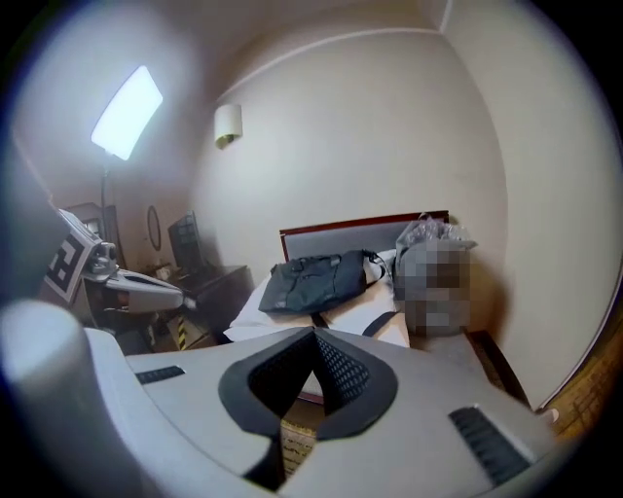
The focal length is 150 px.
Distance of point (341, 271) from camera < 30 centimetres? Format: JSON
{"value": false}
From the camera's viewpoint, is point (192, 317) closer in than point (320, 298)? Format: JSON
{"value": false}
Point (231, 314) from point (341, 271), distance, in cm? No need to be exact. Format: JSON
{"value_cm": 91}
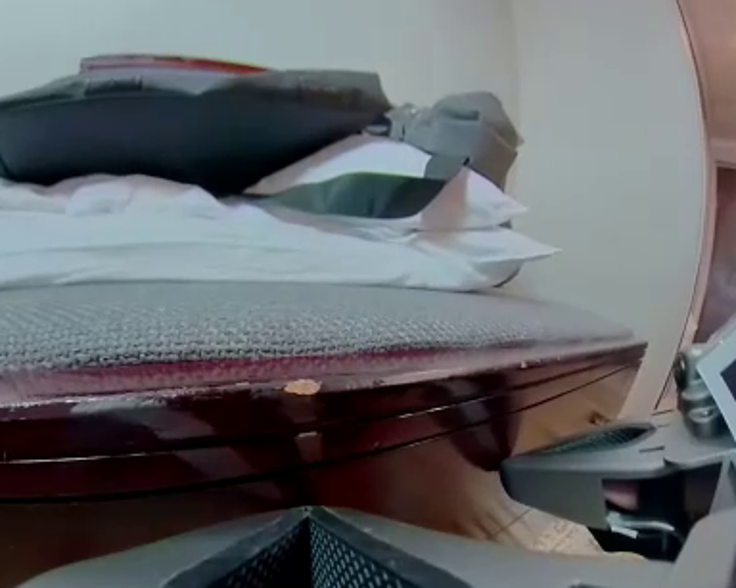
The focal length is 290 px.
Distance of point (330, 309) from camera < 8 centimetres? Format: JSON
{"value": false}
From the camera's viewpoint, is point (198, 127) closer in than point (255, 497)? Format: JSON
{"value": false}
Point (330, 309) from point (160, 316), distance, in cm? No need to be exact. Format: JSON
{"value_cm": 8}
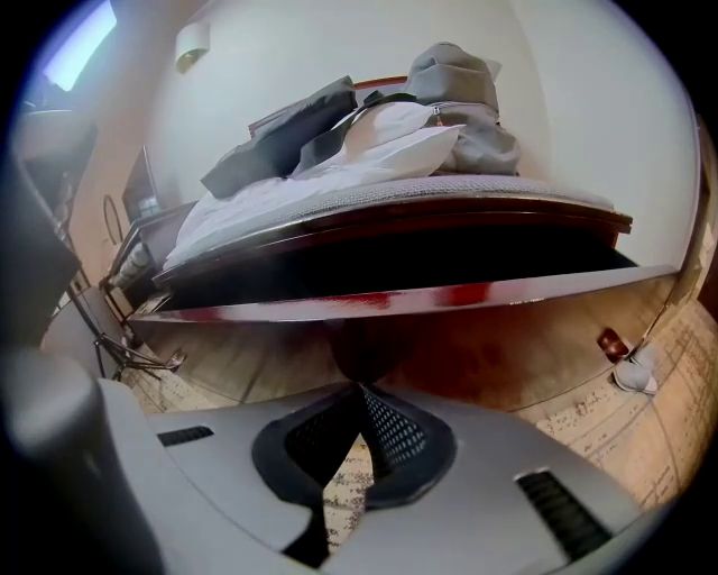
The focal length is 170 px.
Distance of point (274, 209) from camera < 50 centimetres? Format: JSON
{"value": true}
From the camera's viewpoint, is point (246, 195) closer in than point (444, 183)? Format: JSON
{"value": false}
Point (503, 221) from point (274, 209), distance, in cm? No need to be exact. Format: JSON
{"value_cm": 30}
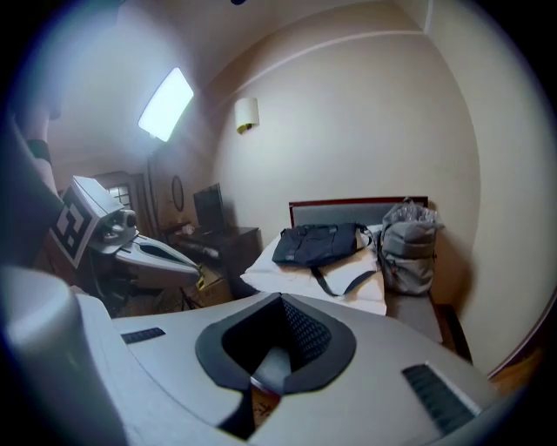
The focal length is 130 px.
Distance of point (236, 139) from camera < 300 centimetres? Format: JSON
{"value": true}
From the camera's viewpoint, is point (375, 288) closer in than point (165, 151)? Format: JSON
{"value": true}
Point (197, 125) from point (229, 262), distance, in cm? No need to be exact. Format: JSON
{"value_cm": 199}
